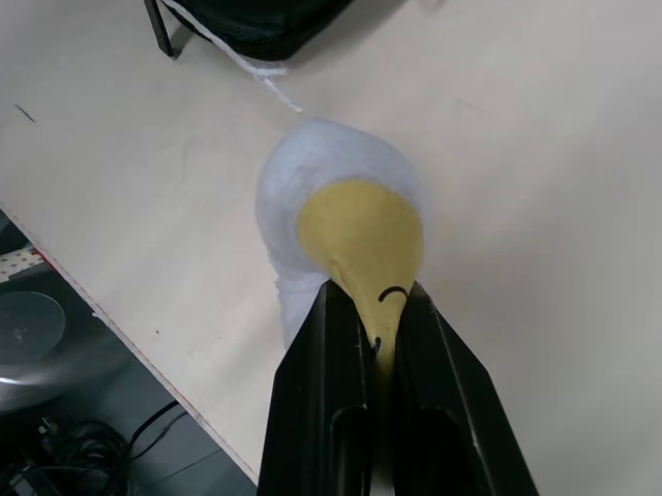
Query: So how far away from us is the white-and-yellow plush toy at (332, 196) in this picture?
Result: 0.084m
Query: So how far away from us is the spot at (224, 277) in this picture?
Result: 0.155m
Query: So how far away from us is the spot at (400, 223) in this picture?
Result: 0.078m
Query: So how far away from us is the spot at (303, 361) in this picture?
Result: 0.064m
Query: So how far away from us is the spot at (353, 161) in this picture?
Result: 0.100m
